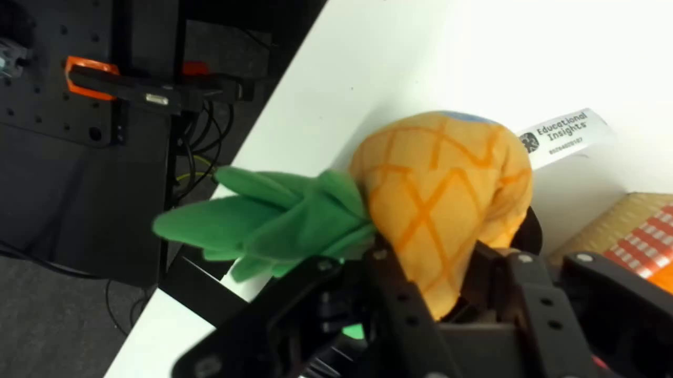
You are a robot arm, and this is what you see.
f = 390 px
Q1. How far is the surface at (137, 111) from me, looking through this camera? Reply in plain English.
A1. From the viewpoint of this photo, the surface at (137, 111) is 320 mm away.

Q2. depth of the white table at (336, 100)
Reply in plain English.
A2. Looking through the camera, the white table at (336, 100) is about 307 mm away.

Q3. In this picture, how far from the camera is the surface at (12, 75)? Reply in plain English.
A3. The picture puts the surface at (12, 75) at a depth of 305 mm.

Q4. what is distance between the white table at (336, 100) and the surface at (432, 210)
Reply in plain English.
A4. The distance of the white table at (336, 100) from the surface at (432, 210) is about 194 mm.

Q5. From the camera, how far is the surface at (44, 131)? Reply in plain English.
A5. The estimated depth of the surface at (44, 131) from the camera is 327 mm.

